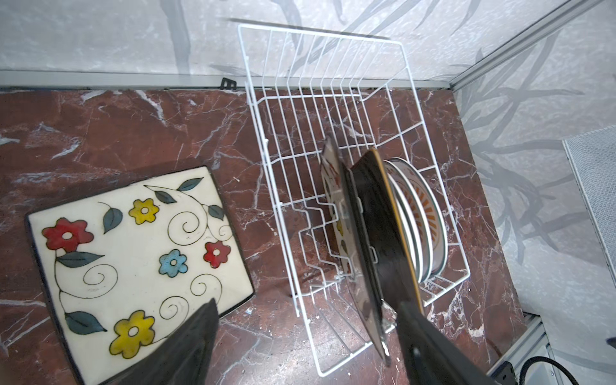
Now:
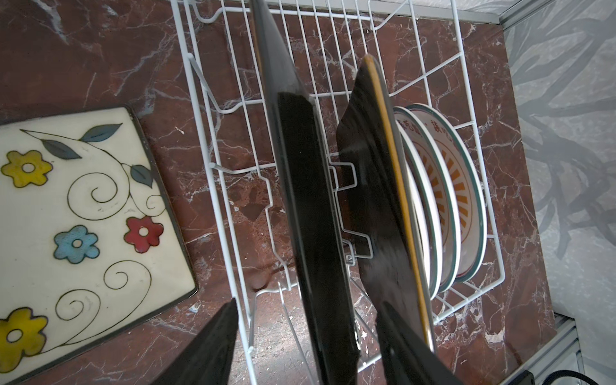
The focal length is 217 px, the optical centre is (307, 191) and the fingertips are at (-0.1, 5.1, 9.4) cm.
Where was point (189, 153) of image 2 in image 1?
[243, 195]
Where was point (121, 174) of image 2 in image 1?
[202, 212]
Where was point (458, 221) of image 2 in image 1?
[429, 233]
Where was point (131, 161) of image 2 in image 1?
[208, 202]
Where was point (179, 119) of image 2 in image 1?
[236, 171]
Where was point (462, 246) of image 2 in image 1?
[434, 251]
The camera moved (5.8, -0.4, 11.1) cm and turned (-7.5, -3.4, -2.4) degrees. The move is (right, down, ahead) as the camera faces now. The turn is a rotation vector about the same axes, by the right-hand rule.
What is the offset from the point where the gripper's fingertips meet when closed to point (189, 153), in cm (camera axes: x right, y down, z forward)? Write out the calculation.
Match in image 1: (243, 195)
Lens distortion: small
With the camera's turn undone = (243, 195) rotated by (7.5, 3.4, 2.4) degrees = (257, 164)
Shift in x = 257 − 189 = 68 px
Pixels from centre = 257 − 307 = -50 px
Depth = (focal length × move right − pixels from centre × move ahead) ÷ shift = (217 × 5.8 − (-50) × 11.1) ÷ 68 = (1258.6 − (-555)) ÷ 68 = 1813.6 ÷ 68 = 26.7 cm
Right of the camera ≈ -14.5 cm
Down from the camera ≈ -4.4 cm
From the fingertips = (right, down, depth) − fingertips = (-14.5, -4.4, 26.7) − (-0.1, 5.1, 9.4) = (-14.4, -9.5, 17.3) cm
Would closing now pinch that exact spot? no
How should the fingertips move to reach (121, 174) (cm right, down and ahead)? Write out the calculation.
Match in image 1: (202, 212)
Lens distortion: small
With the camera's turn undone = (202, 212) rotated by (7.5, 3.4, 2.4) degrees = (218, 179)
Shift in x = 218 − 121 = 97 px
Pixels from centre = 218 − 307 = -89 px
Depth = (focal length × move right − pixels from centre × move ahead) ÷ shift = (217 × 5.8 − (-89) × 11.1) ÷ 97 = (1258.6 − (-987.9)) ÷ 97 = 2246.5 ÷ 97 = 23.2 cm
Right of the camera ≈ -20.0 cm
Down from the camera ≈ -1.7 cm
From the fingertips = (right, down, depth) − fingertips = (-20.0, -1.7, 23.2) − (-0.1, 5.1, 9.4) = (-19.9, -6.8, 13.8) cm
Would closing now pinch that exact spot? no
